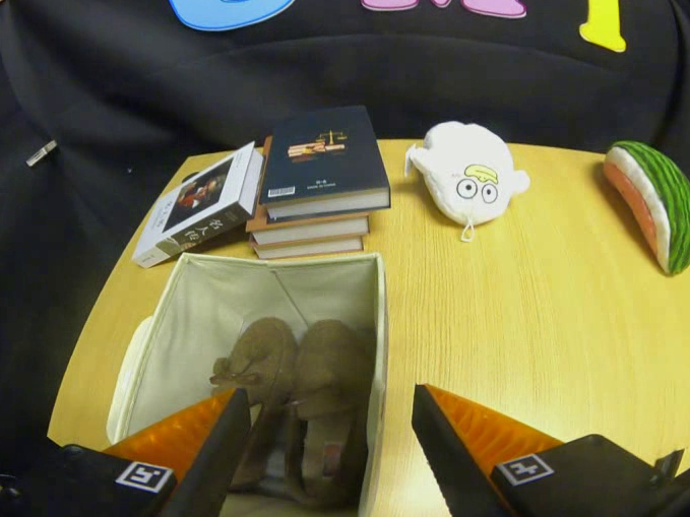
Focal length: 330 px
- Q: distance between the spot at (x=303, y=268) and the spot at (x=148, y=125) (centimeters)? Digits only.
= 74.2
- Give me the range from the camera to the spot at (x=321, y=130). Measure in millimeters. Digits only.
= 511
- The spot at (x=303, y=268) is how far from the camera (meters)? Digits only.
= 0.285
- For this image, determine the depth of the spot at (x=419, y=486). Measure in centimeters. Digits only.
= 26.7
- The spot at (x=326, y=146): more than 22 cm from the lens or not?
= Yes
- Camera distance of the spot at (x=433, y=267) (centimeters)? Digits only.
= 45.2
